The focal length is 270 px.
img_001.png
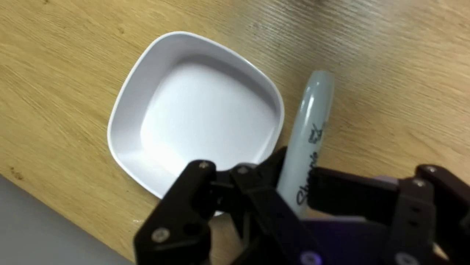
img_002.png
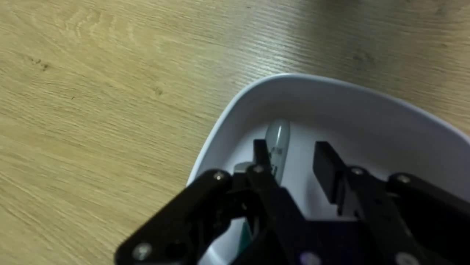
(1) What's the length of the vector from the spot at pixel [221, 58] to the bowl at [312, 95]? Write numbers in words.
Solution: Ten centimetres
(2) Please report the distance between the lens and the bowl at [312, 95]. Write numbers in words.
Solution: Nineteen centimetres
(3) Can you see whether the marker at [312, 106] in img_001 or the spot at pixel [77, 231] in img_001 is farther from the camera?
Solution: The spot at pixel [77, 231] in img_001
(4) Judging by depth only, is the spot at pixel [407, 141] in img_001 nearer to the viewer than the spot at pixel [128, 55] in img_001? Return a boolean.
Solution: True
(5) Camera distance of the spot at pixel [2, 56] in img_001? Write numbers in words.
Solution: Thirty-nine centimetres
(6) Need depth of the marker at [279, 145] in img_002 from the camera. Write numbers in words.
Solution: Twenty-one centimetres
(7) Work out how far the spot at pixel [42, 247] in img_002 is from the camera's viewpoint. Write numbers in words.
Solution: Twenty-four centimetres
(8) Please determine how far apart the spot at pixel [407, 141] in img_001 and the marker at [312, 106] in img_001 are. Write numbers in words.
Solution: Twenty-three centimetres
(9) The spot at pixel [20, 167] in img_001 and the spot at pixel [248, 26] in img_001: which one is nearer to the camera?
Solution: The spot at pixel [248, 26] in img_001
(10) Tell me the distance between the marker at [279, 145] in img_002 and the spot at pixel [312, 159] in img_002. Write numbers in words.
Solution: Three centimetres
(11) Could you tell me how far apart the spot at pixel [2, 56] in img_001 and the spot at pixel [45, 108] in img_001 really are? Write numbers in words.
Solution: Ten centimetres
